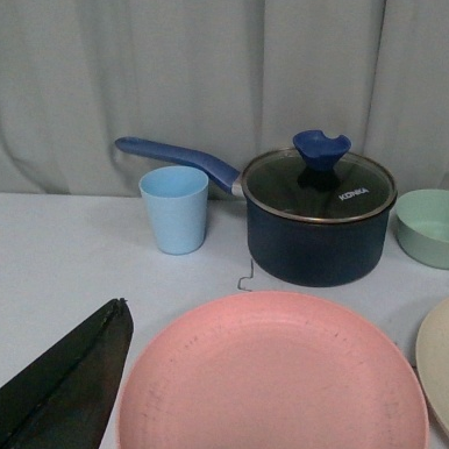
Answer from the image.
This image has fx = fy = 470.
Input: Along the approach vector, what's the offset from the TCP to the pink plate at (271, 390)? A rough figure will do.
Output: About 7in.
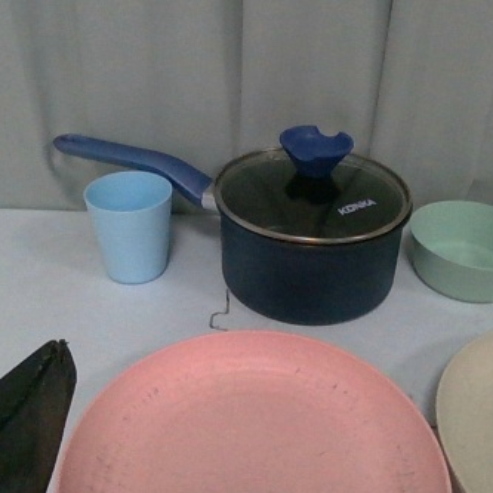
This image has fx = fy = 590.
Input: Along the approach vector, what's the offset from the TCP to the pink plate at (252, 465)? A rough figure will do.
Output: About 7in.
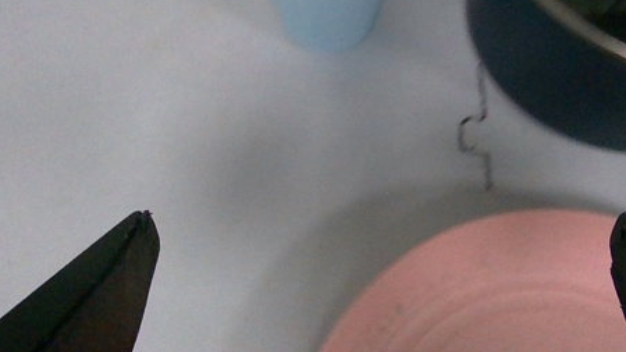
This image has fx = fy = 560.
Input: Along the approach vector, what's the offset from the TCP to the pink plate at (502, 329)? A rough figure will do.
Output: About 3in.
